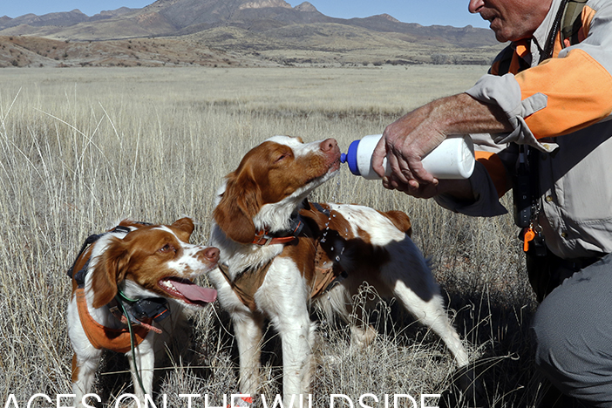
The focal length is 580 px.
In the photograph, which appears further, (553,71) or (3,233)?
(3,233)

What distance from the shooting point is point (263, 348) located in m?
4.02

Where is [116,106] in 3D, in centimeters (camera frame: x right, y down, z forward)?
(-446, -231, 1385)

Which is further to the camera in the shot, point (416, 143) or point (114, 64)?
point (114, 64)

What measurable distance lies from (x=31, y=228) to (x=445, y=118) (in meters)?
2.66

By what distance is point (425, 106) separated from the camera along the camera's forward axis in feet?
6.99

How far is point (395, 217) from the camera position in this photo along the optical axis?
3.97m

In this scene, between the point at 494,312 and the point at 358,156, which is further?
the point at 494,312

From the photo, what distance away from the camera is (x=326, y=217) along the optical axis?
3.58 meters

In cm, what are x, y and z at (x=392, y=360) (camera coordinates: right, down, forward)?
(49, 88, 330)

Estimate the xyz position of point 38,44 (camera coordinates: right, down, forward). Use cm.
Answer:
(-3202, -1923, 7062)

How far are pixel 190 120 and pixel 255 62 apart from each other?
6925cm

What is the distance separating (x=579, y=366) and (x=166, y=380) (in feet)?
7.14

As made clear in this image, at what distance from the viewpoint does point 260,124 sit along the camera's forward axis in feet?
40.1

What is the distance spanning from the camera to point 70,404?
305 centimetres

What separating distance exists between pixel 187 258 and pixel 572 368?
1718 mm

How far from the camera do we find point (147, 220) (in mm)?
4779

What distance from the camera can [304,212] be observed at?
11.3ft

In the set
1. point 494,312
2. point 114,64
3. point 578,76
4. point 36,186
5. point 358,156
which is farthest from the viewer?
point 114,64

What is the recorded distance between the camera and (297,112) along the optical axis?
57.5 feet

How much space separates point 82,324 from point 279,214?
108 cm

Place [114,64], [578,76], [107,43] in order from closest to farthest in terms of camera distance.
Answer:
[578,76], [114,64], [107,43]

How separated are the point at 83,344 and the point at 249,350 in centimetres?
91
